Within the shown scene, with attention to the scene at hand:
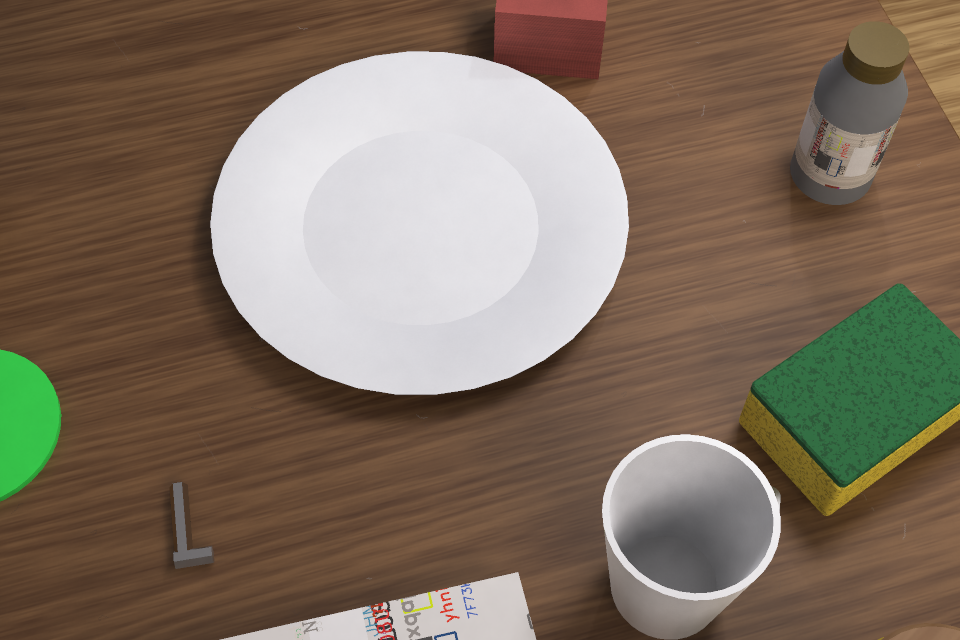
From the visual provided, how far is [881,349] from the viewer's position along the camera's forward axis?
68.8cm

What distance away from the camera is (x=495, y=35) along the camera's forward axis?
80.2 cm

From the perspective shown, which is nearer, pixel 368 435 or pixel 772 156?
pixel 368 435

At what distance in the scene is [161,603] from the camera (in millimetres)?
660

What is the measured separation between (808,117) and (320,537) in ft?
1.099

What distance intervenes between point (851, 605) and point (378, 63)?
390 mm

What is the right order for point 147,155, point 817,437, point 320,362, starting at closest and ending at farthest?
point 817,437, point 320,362, point 147,155

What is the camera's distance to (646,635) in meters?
0.655

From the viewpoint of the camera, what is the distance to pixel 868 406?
67.2 cm

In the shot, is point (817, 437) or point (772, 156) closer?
point (817, 437)

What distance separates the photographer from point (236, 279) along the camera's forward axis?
2.404 ft

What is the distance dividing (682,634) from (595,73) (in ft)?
1.103

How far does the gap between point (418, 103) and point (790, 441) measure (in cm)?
28.6

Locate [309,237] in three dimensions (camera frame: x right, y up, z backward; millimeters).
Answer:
(-91, 44, -761)

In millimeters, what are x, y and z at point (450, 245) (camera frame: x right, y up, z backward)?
(-16, 40, -759)

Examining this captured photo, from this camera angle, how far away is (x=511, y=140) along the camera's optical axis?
791 mm

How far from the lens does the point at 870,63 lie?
0.696 meters

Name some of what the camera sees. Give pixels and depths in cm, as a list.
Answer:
- cup (685, 532): 66.9 cm
- sponge (858, 398): 67.4 cm
